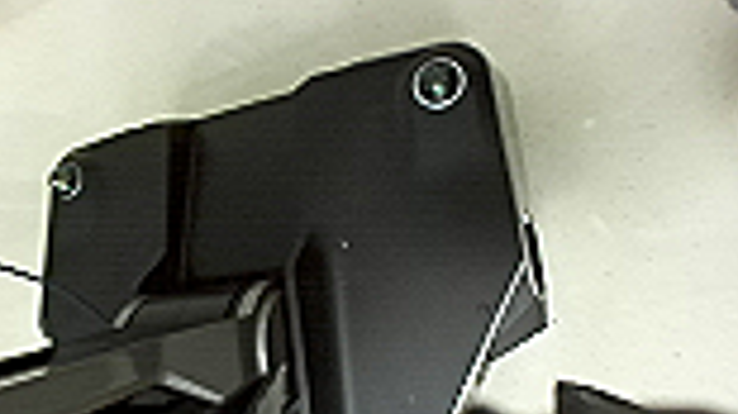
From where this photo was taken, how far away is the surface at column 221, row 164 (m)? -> about 0.58m
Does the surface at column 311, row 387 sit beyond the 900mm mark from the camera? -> no
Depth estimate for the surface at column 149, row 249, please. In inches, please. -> about 21in
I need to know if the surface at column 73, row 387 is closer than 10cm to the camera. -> no
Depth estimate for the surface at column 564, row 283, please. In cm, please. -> about 66cm
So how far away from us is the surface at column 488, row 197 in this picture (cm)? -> about 43cm
